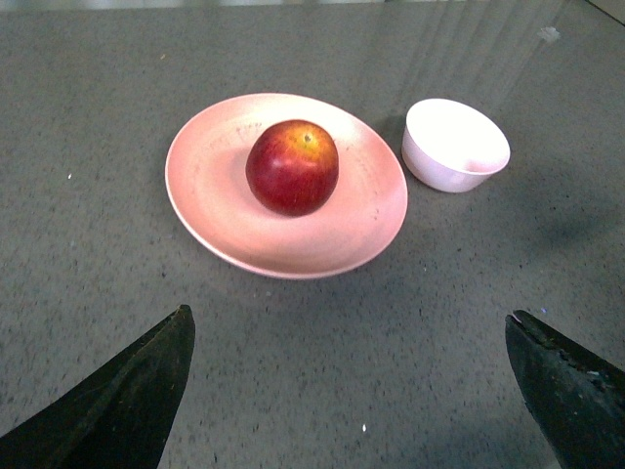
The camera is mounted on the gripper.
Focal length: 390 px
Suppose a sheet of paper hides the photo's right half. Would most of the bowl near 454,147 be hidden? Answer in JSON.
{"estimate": "yes"}

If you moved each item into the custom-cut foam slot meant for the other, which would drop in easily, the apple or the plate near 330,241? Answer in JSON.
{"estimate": "the apple"}

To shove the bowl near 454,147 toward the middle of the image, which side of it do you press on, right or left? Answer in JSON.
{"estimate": "right"}

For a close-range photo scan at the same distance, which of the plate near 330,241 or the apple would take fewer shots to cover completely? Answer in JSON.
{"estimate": "the apple"}

